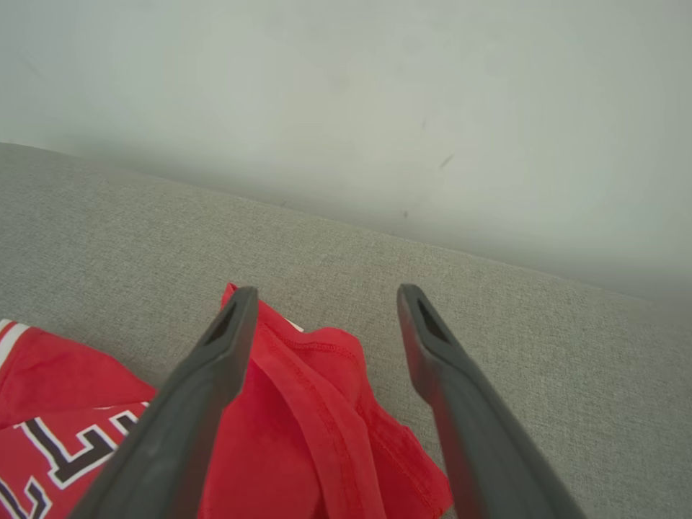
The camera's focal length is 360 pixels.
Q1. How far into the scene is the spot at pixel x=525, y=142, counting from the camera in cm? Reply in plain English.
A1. 31.2 cm.

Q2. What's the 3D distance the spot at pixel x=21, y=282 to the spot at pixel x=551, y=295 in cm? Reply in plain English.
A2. Close to 38.3 cm.

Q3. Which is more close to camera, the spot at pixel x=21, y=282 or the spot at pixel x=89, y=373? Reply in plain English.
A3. The spot at pixel x=89, y=373, I think.

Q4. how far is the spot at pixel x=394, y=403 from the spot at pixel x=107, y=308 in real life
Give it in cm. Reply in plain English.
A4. Around 19.3 cm.

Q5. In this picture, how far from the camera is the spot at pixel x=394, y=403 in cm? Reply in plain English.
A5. The spot at pixel x=394, y=403 sits about 21.6 cm away.

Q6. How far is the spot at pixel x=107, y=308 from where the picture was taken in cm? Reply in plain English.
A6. 22.3 cm, roughly.

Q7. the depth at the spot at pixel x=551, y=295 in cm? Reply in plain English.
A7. The depth is 28.0 cm.

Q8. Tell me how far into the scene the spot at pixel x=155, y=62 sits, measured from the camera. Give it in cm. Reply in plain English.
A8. It's roughly 30.6 cm from the lens.

